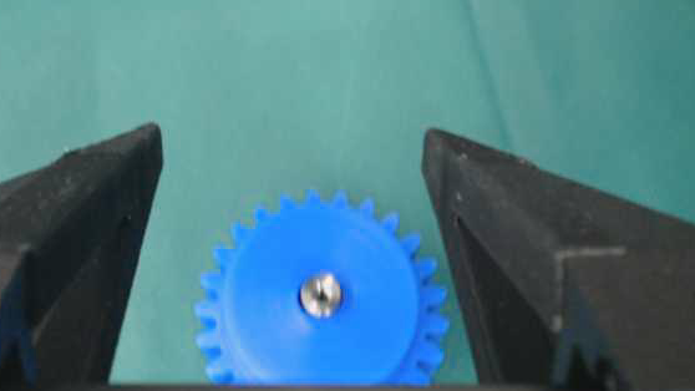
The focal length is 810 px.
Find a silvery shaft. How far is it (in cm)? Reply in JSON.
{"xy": [321, 294], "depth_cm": 23.9}
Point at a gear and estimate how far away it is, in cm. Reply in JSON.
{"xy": [277, 310], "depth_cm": 24.0}
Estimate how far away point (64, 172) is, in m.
0.120
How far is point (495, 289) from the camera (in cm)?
12.6
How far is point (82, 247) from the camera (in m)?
0.111
